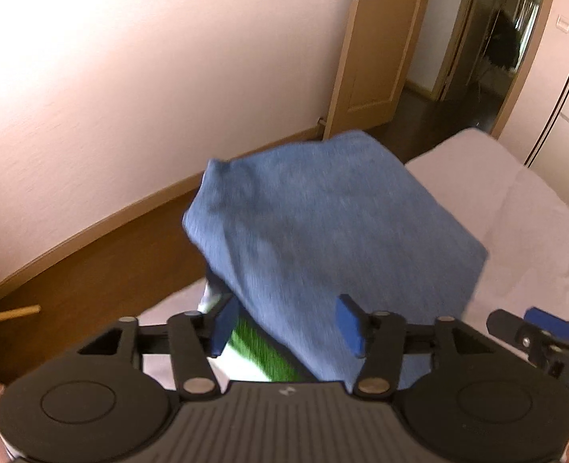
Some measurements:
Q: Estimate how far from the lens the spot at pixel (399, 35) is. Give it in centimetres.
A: Estimated at 144.5 centimetres.
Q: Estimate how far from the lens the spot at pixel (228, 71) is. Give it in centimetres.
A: Estimated at 108.2 centimetres.
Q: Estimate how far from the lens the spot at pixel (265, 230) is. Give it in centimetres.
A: Estimated at 24.8 centimetres.
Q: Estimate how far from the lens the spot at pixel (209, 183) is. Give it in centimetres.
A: Estimated at 27.1 centimetres.
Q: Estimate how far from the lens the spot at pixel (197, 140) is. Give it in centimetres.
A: Estimated at 122.0 centimetres.
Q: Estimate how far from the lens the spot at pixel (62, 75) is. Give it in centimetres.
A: Estimated at 63.1 centimetres.
